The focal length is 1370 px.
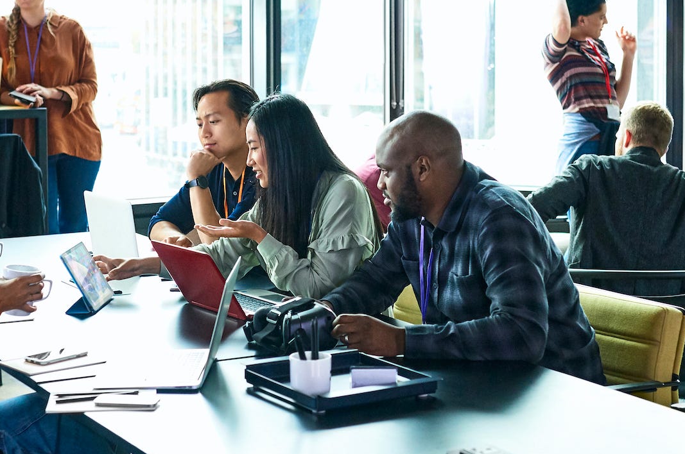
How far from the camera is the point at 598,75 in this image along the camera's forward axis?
6935 mm

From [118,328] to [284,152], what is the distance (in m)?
0.77

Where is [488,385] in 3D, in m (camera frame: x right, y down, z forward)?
(0.31, 0.34, 2.91)

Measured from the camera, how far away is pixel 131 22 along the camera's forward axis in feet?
27.6

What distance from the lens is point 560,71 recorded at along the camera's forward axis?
699cm

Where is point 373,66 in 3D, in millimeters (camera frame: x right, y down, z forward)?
(196, -1020, 8705)

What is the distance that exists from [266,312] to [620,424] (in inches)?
38.5

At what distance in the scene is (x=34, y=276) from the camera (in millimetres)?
3425

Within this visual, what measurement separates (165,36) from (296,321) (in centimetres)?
573

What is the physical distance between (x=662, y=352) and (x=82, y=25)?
524 centimetres

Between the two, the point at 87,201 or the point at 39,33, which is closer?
the point at 87,201

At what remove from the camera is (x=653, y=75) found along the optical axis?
8.29 meters

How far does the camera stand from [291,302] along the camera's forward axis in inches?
125

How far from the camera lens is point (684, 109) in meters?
8.17

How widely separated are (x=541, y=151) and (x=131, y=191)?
2596 mm

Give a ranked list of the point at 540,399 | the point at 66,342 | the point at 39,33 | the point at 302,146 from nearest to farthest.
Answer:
1. the point at 540,399
2. the point at 66,342
3. the point at 302,146
4. the point at 39,33

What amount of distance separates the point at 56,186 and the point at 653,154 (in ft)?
11.8

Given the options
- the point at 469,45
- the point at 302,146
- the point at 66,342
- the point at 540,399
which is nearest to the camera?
the point at 540,399

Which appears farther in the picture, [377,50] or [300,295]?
[377,50]

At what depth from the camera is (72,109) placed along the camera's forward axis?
7312 mm

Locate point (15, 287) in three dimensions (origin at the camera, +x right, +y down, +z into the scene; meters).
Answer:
(-0.78, 0.14, 3.27)

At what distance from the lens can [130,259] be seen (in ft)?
14.1

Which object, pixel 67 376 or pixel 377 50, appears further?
pixel 377 50
